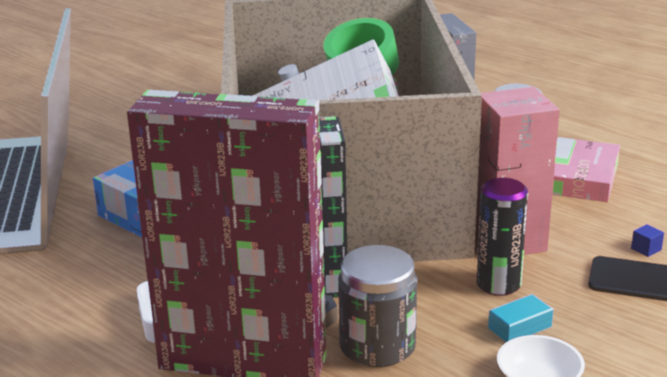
(1) More than 0.1 m wide: is that true of the jar near x=377, y=305? Yes or no?
Solution: no
(2) In the real world, how long is the jar near x=377, y=305, in metres?
Solution: 0.13 m
(3) So how far is the block near x=647, y=240 from the jar near x=377, y=305, in metres?
Solution: 0.41 m
(4) How far is the block near x=647, y=240 from me, looking through this camera, in metres?
Solution: 1.30 m
